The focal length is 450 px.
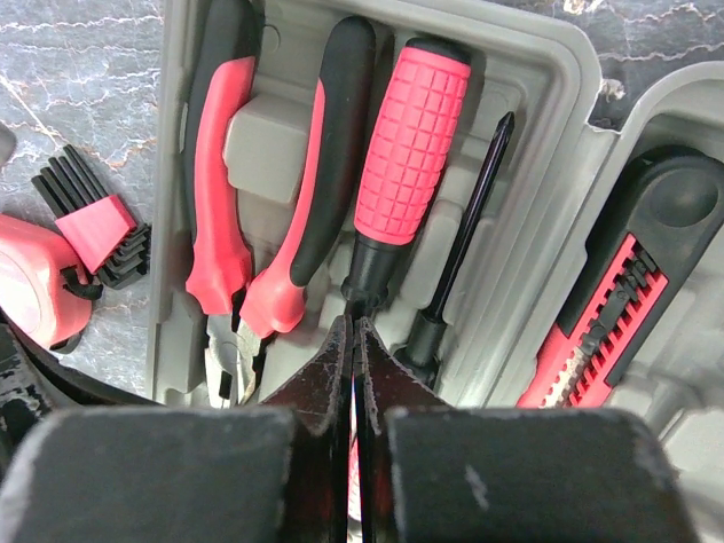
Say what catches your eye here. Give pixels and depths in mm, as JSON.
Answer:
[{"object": "slim black screwdriver", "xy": [467, 217], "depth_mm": 132}, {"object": "red-handled screwdriver", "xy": [409, 135], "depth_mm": 121}, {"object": "cutter", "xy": [607, 307], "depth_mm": 130}]

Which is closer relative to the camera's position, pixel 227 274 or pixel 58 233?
pixel 227 274

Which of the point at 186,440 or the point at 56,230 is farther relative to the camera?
the point at 56,230

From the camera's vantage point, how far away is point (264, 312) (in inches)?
6.18

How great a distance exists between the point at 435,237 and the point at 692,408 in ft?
0.303

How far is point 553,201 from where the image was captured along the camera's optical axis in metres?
0.119

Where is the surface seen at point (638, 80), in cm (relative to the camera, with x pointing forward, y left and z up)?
(12.3, -7.6, 5.2)

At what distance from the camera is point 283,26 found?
146mm

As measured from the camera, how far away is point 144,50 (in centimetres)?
16.4

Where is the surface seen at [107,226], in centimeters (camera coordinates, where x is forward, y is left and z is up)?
(19.1, 11.0, 1.9)

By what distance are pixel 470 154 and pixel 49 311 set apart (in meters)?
0.190

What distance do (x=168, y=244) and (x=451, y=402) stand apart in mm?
114

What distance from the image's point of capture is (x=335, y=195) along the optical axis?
0.449ft

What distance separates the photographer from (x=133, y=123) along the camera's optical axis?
6.95 inches

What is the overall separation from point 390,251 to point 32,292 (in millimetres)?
166

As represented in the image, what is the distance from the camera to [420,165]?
12.3 cm

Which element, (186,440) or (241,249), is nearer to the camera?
(186,440)

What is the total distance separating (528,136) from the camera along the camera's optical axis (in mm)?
119
